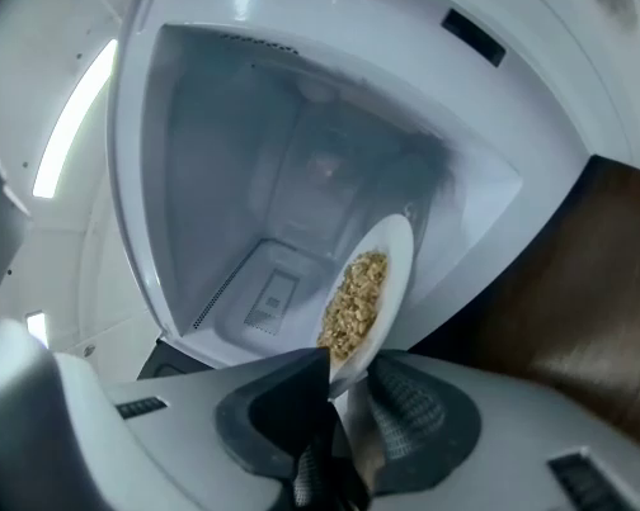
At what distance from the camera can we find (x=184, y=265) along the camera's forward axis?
17.2cm

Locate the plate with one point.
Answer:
(366, 296)

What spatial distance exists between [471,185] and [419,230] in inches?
1.98

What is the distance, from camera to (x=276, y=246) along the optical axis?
403 mm

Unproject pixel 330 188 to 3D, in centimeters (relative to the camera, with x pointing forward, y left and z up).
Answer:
(33.7, -1.8, 12.3)

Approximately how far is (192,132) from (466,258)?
18.0cm

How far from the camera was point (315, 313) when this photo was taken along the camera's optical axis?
322 millimetres

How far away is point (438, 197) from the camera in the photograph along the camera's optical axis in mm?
119

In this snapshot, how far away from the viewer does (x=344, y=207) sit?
0.356 meters

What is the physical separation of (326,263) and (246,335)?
0.712 ft

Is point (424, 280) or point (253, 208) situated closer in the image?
point (424, 280)

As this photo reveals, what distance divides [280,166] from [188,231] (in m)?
0.211

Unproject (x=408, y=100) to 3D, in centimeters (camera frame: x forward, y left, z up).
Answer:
(6.1, -3.5, 6.5)

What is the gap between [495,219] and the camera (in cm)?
6.4

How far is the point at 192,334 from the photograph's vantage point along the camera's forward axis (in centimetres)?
21.1

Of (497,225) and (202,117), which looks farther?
(202,117)

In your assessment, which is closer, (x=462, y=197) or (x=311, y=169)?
(x=462, y=197)

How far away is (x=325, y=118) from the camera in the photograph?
256 mm
